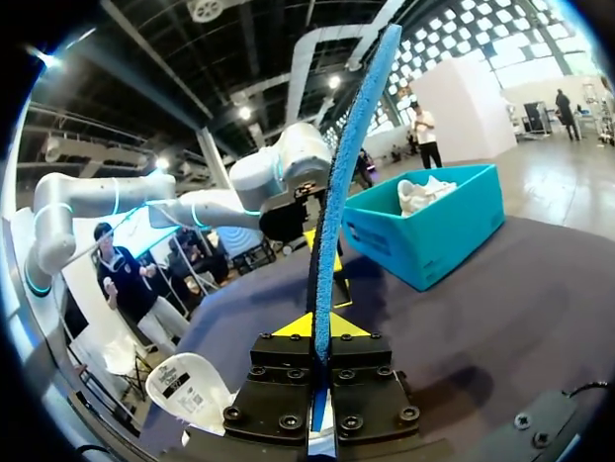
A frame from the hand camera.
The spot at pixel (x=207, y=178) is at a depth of 23.0 feet.
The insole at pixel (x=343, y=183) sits 0.2 feet from the camera.
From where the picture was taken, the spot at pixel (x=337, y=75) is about 18.0 feet away.
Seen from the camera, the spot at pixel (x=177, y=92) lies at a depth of 11.9 feet.
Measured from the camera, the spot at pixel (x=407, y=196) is 1.7 feet away.
